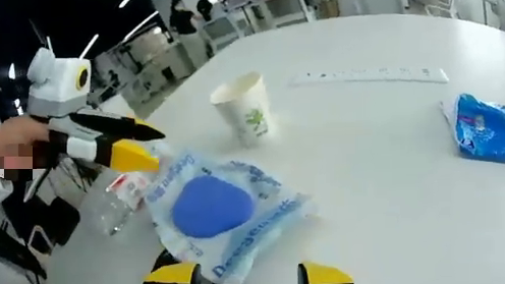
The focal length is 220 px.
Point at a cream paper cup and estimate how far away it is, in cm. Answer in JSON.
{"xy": [239, 100], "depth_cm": 23.5}
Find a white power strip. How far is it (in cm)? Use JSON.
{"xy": [416, 74], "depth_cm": 24.9}
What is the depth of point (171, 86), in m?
3.970
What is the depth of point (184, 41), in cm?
297.9
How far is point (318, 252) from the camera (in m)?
0.160
